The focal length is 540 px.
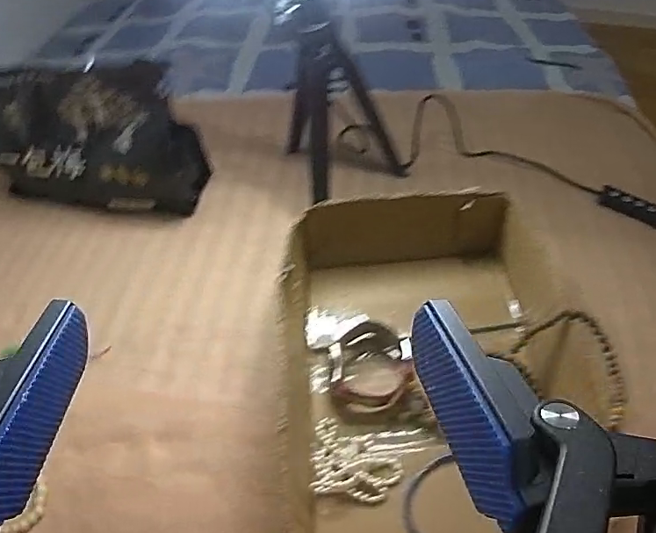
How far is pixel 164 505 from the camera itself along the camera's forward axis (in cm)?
30.3

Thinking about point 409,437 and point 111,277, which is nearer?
point 409,437

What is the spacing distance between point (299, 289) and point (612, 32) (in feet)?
5.383

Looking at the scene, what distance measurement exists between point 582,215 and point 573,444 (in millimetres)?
442

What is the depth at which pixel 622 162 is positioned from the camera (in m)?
0.514

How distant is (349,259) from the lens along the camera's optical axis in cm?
42.5

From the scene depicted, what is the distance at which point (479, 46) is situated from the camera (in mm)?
730

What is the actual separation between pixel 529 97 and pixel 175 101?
443mm

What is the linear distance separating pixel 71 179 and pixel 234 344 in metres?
0.246

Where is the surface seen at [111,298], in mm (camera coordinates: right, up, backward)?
(-176, -31, -420)

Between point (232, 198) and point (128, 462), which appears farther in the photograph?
point (232, 198)

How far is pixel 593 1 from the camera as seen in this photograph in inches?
57.81

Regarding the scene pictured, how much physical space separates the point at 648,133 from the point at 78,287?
63.0 centimetres

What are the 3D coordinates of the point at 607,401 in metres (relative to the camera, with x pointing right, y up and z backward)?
(0.156, -0.081, -0.267)

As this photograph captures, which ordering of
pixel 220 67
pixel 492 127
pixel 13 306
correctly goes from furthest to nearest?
1. pixel 220 67
2. pixel 492 127
3. pixel 13 306

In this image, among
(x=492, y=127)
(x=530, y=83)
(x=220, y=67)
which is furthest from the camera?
(x=220, y=67)

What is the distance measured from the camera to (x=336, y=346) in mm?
348

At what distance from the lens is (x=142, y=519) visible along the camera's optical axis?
0.971 ft

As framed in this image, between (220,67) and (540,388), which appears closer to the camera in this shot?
(540,388)

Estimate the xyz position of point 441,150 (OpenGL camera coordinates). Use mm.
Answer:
(119, 116, -542)

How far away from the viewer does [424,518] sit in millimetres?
289

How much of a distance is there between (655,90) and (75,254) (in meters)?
1.445

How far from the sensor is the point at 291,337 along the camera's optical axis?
0.333 meters
